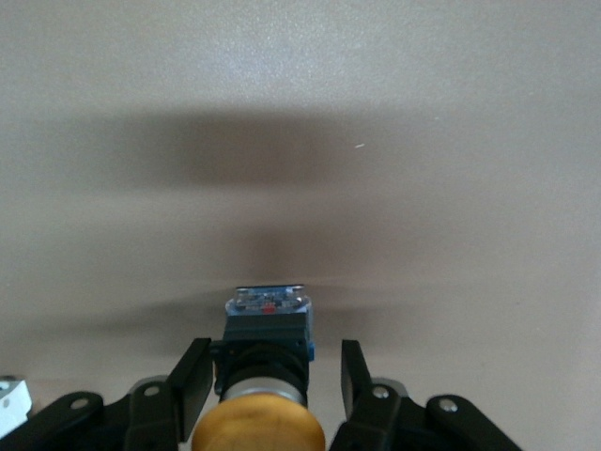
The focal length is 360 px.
Operator: Calculate the distance from the point at column 263, row 313 to the yellow button at column 260, row 427.
Robot: roughly 5.6 cm
Operator: Is the point at column 503, row 393 or the yellow button at column 260, row 427 the nearer one?
Robot: the yellow button at column 260, row 427
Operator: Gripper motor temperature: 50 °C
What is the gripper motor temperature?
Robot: The gripper motor temperature is 50 °C.
Operator: closest to cam between the point at column 287, row 153 and the point at column 531, row 341?
Robot: the point at column 287, row 153
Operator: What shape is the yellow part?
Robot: Round, like a dome
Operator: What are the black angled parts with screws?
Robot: The gripper's fingers
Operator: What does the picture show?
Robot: A yellow push button with a dark body and a clear bluish end sits between two black gripper fingers over a plain greyish surface, with part of a white object at the left edge.
Operator: please estimate depth for the point at column 342, row 302
Robot: roughly 17.6 cm
